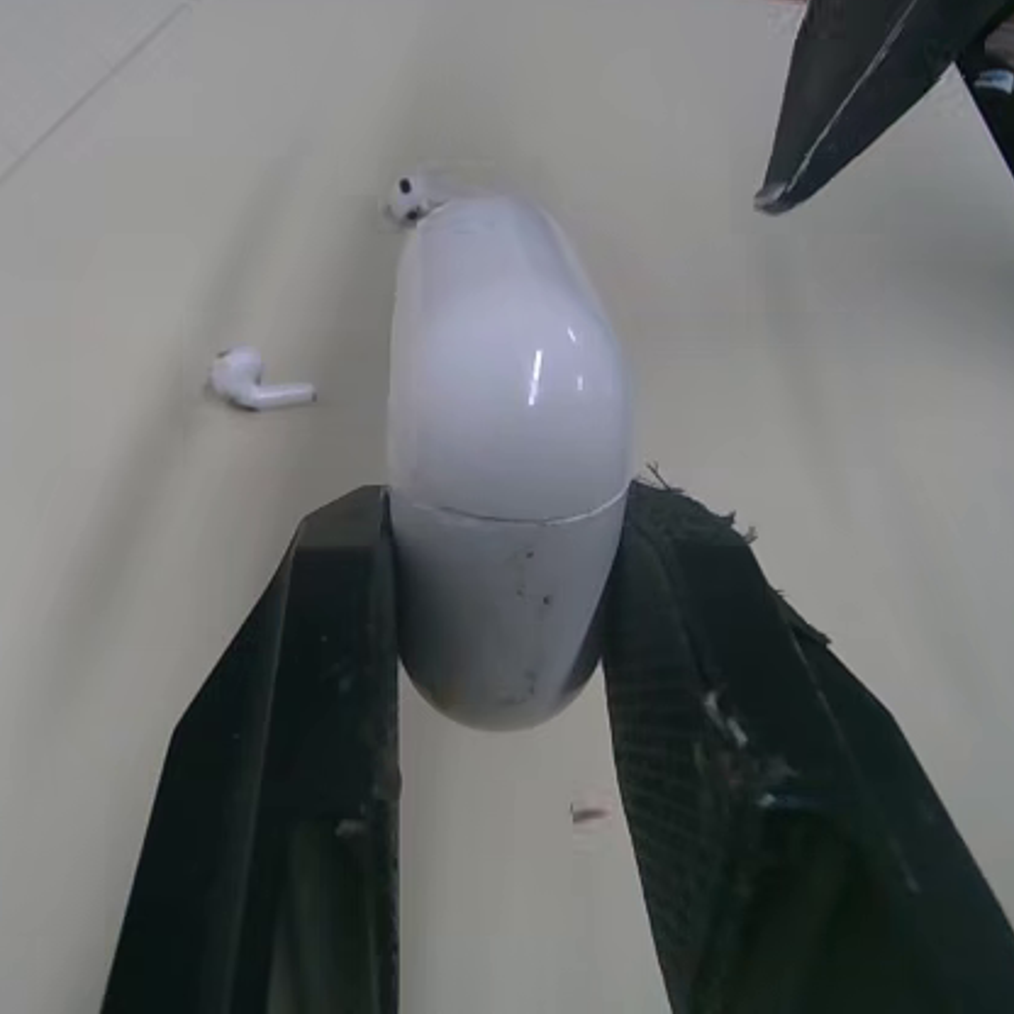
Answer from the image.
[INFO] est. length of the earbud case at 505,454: 4.9 cm
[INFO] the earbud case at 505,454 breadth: 2.0 cm
